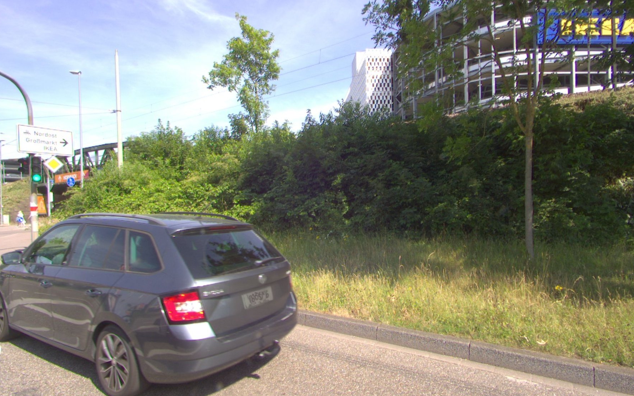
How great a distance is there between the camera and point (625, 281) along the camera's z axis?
5.74m

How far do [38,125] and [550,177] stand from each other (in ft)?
52.4

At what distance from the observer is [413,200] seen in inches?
399

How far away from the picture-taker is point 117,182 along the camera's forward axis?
58.6ft

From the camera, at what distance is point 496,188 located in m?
10.8

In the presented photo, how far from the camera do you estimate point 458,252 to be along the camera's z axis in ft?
27.9

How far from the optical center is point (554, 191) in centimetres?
1037

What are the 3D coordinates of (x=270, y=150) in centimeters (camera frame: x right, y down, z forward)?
(-175, -170, 1304)

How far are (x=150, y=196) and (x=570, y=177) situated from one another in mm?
15565

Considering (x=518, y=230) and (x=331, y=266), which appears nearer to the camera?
(x=331, y=266)

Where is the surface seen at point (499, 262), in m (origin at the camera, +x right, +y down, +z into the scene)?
(3.84, 1.30, 7.40)

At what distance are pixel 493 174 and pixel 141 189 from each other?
49.3 feet

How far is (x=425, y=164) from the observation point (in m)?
13.8

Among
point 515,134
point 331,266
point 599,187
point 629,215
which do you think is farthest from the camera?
point 515,134

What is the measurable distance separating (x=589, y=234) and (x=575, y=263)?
2483 mm

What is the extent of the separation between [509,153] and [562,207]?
12.7 feet

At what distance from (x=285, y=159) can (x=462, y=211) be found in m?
6.41

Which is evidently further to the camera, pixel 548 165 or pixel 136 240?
pixel 548 165

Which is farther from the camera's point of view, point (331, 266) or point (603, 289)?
point (331, 266)

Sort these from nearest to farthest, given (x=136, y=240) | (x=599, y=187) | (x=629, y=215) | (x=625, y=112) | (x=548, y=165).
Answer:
1. (x=136, y=240)
2. (x=629, y=215)
3. (x=599, y=187)
4. (x=548, y=165)
5. (x=625, y=112)

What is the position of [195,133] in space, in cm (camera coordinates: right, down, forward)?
(-806, -409, 2320)

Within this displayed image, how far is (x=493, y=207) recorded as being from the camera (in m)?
10.2

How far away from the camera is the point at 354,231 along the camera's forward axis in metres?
10.5
